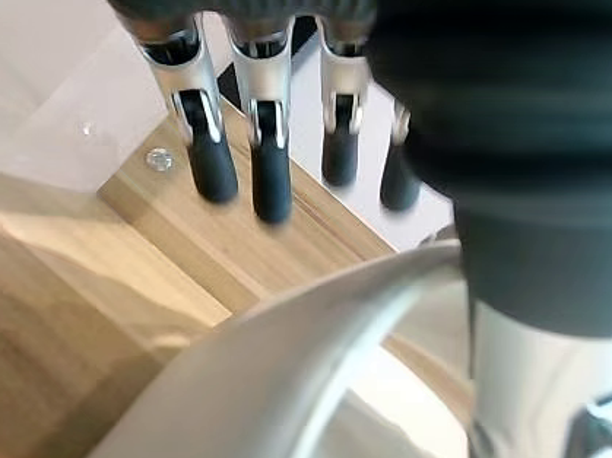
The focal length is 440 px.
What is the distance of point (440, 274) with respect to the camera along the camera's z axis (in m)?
0.071

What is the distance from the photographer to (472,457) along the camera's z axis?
0.082 m

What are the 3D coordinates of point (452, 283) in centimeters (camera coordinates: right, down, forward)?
(2.3, 0.9, 7.0)

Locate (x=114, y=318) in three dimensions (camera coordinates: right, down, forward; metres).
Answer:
(-0.045, 0.021, 0.103)

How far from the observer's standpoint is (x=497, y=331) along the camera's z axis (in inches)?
2.54

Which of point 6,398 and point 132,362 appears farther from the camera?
point 132,362

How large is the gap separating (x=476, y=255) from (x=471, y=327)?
14 mm

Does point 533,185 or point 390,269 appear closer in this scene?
point 533,185

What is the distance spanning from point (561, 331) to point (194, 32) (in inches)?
4.01

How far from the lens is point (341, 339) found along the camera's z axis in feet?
0.223

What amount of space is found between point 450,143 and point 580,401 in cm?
4.1

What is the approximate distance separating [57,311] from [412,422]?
0.123 m

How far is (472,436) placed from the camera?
0.253 ft

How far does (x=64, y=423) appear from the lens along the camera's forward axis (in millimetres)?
67

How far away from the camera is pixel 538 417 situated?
66mm

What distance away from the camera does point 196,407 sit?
6.8 cm

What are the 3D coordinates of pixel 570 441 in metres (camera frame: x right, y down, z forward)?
(0.040, 0.032, 0.068)

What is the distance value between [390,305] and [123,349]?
6.1 centimetres

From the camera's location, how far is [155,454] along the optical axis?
62 mm

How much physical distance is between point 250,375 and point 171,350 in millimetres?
49

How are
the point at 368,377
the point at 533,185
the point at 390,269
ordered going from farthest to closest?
the point at 368,377 > the point at 390,269 > the point at 533,185

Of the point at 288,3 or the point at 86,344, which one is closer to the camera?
the point at 288,3

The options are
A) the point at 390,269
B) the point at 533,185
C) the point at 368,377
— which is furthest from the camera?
the point at 368,377
